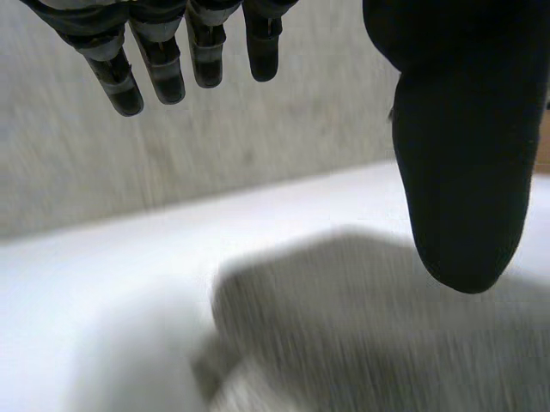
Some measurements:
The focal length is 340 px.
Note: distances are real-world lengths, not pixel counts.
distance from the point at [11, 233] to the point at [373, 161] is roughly 31.1 inches
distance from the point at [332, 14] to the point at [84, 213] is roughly 25.7 inches
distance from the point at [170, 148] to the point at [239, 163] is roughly 5.7 inches
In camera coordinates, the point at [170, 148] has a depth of 24.8 inches.
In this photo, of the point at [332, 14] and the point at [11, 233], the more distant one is the point at [332, 14].
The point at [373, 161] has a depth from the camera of 35.3 inches.
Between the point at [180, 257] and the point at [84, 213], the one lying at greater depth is the point at [84, 213].
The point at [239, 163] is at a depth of 27.8 inches.
